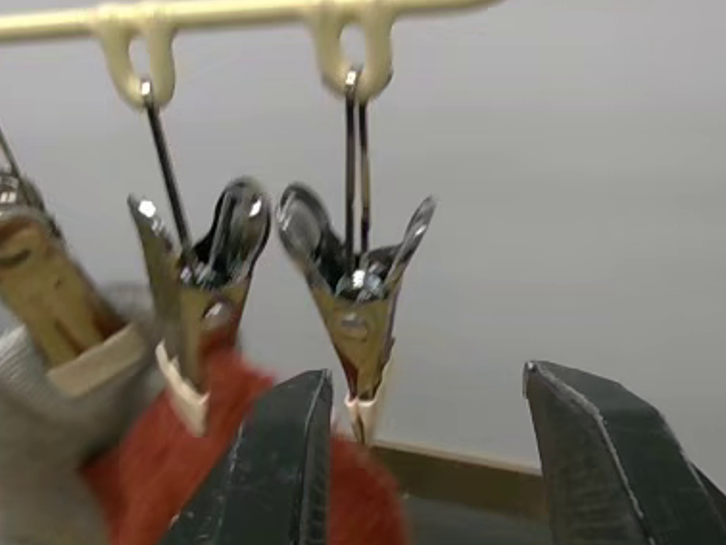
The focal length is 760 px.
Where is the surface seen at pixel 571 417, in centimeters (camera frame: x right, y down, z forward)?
(2.4, 1.7, 8.6)

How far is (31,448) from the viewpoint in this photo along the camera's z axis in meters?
0.178

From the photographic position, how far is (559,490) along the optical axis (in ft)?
0.299

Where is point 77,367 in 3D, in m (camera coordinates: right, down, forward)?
(-0.064, 0.021, 0.167)

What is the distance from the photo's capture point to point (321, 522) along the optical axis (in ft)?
0.250

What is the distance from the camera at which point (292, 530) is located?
0.067 m

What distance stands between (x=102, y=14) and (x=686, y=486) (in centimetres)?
12.8

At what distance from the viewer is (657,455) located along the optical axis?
73 mm

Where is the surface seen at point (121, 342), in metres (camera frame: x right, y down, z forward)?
(-0.054, 0.016, 0.168)

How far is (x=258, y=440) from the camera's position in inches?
3.10

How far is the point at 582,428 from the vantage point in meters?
0.082

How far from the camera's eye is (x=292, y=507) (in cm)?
6.9

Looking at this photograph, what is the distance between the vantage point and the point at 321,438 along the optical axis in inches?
3.25
